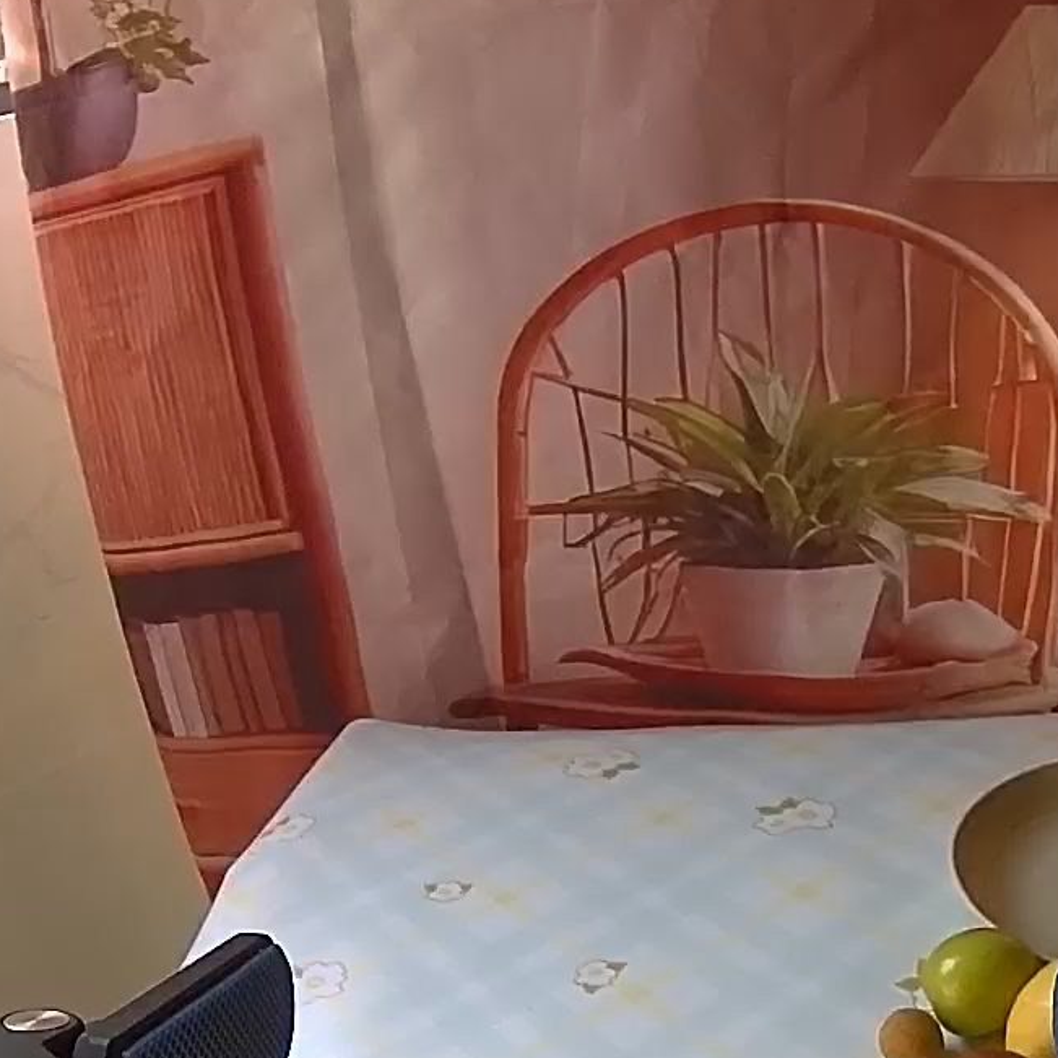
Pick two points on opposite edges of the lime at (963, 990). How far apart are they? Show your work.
Real size ≈ 4.5 cm
Edges: (943, 1025), (1000, 932)
Apparent size = √((1000 - 943)² + (1025 - 932)²) = 109 px
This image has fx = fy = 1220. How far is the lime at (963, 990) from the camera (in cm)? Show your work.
Depth = focal length · real size / apparent size = 1220 · 4.5 / 109 = 50.4 cm
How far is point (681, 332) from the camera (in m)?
0.775
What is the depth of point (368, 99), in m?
0.718
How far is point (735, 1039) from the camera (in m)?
0.508
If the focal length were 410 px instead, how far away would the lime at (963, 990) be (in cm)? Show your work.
Depth = focal length · real size / apparent size = 410 · 4.5 / 109 = 16.9 cm
